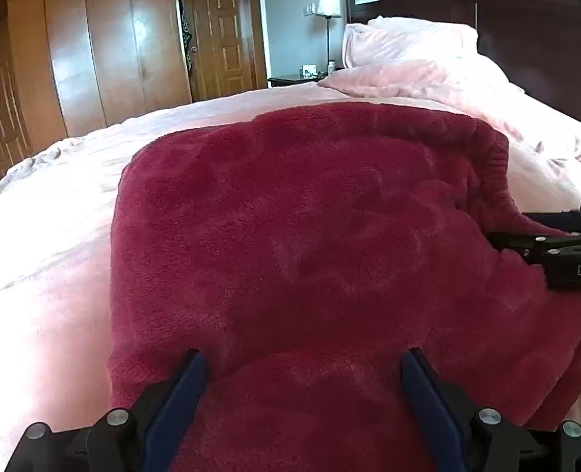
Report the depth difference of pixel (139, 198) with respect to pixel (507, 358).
5 centimetres
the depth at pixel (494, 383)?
9 centimetres
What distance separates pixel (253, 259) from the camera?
13 centimetres
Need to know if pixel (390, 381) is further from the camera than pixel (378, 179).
No
